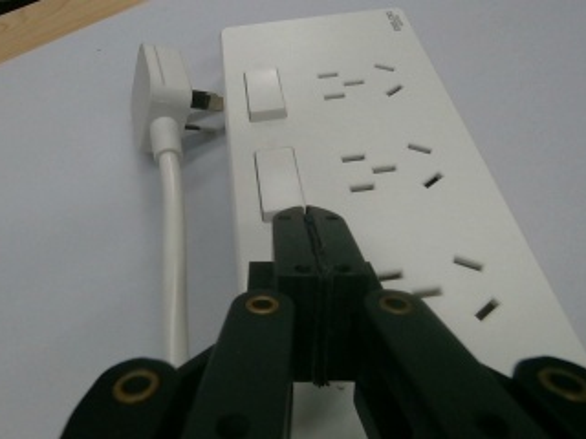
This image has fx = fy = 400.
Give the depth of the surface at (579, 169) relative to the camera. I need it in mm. 168 millimetres
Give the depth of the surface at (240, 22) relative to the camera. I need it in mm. 224 millimetres
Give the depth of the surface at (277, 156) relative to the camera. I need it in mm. 137 millimetres
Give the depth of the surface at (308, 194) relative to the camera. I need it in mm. 130 millimetres
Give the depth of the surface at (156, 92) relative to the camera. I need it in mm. 143 millimetres
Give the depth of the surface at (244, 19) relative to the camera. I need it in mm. 225 millimetres
